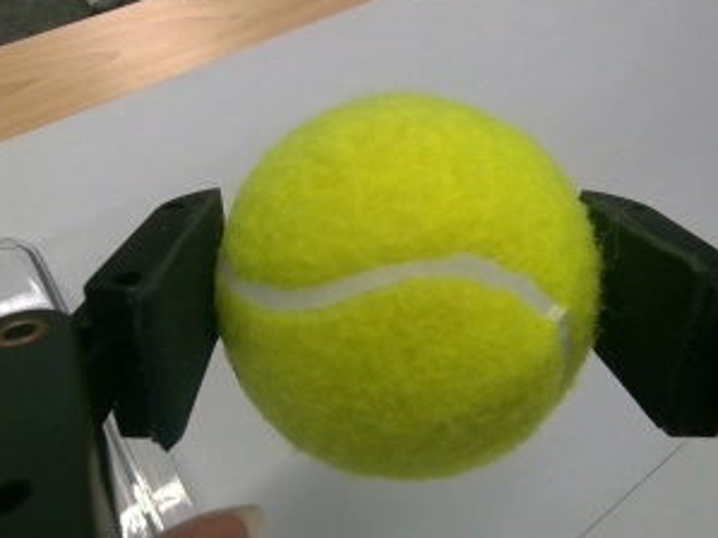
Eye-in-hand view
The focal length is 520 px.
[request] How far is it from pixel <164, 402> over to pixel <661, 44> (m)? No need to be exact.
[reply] Roughly 0.38 m
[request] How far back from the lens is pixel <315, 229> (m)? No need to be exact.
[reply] Roughly 0.08 m
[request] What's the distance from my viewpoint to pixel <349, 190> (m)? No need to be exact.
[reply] Roughly 0.08 m
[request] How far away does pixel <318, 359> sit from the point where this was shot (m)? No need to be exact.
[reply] Roughly 0.08 m
